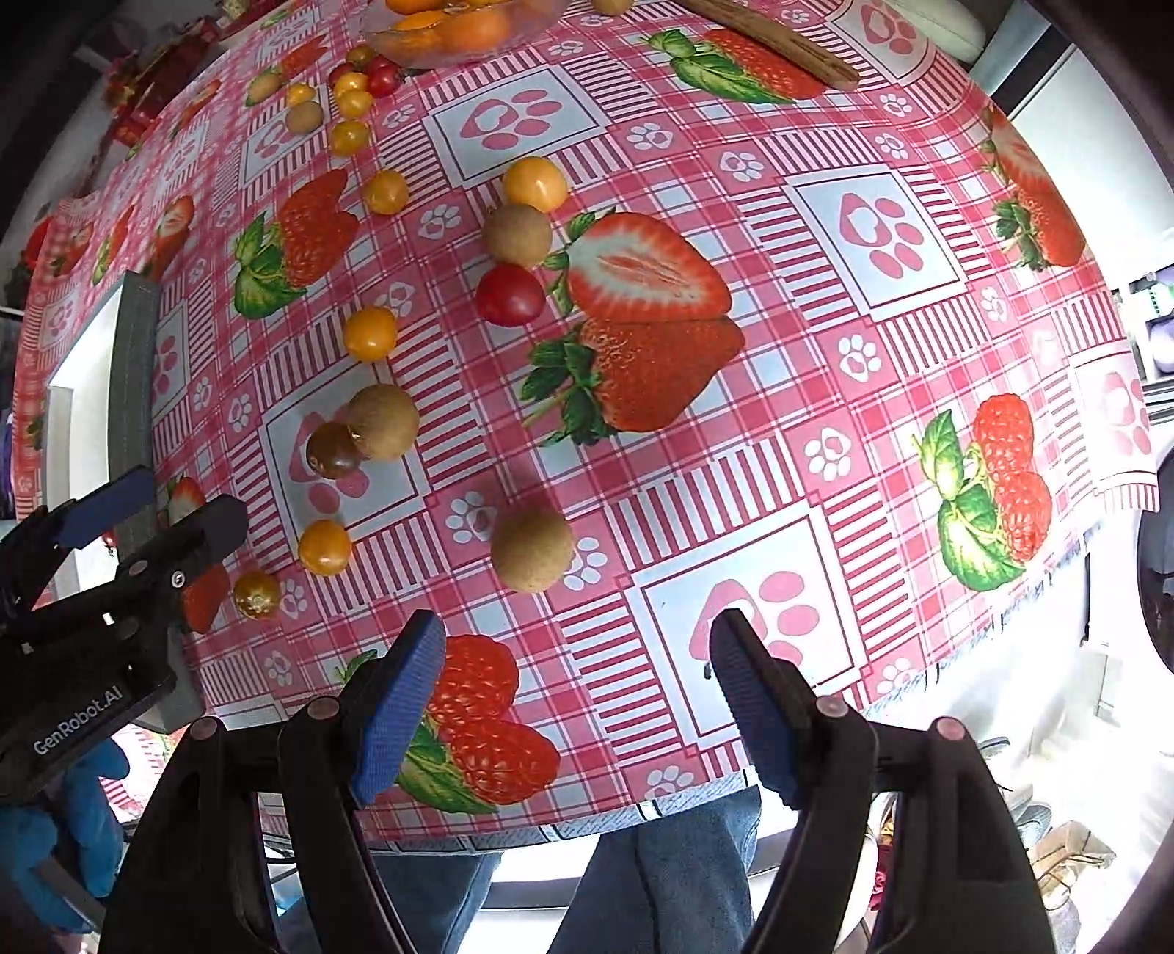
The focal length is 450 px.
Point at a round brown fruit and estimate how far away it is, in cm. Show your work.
Pixel: (533, 547)
Endpoints: (494, 569), (567, 521)
Apparent size = sqrt((567 - 494)**2 + (569 - 521)**2) = 87 px
Actual size ~ 2.7 cm
Distance from the camera = focal length * actual size / apparent size = 450 * 2.7 / 87 = 14.0 cm
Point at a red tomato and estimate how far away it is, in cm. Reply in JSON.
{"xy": [511, 294], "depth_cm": 14.0}
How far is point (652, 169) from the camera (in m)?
0.15
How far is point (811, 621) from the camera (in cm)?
14.4
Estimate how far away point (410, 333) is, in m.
0.16
